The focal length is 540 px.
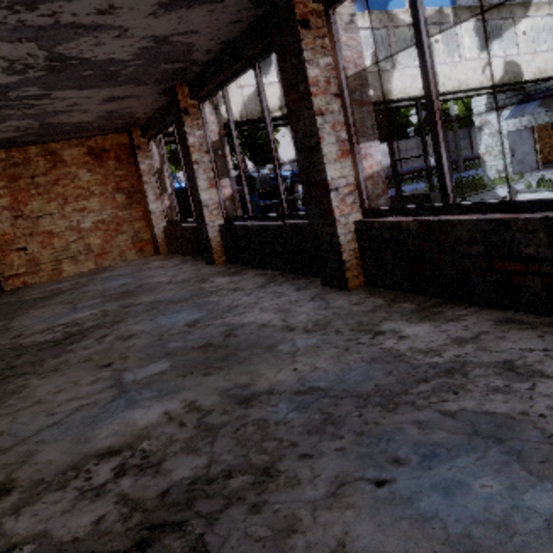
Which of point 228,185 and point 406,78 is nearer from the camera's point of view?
point 228,185

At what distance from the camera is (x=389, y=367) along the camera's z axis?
3.40 m

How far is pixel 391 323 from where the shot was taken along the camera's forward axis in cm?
427

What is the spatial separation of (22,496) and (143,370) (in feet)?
5.50

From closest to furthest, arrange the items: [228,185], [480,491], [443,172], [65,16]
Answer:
1. [480,491]
2. [443,172]
3. [65,16]
4. [228,185]

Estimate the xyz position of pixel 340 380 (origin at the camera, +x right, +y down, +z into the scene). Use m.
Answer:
(0.40, 0.63, 3.36)

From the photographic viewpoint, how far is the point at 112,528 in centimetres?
235

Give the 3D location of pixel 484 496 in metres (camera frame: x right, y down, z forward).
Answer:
(0.77, 0.80, 2.01)

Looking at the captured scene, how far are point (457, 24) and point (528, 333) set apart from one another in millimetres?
20024

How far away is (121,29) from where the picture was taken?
585 centimetres

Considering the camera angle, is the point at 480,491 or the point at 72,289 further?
the point at 72,289

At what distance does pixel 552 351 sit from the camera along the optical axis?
3.09 meters

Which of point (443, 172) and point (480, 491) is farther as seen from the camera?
point (443, 172)

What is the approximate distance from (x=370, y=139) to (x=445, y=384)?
3.30 metres

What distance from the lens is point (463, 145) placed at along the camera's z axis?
50435 millimetres

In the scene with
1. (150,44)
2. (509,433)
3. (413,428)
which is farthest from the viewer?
(150,44)

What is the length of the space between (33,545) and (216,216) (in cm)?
761

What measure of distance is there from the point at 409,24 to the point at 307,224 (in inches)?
624

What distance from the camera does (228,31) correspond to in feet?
21.8

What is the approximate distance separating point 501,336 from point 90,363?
347 cm

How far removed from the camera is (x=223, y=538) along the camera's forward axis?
2.12 meters

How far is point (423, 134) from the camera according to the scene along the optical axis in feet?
66.7

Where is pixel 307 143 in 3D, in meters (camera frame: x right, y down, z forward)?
(0.34, -1.41, 5.60)
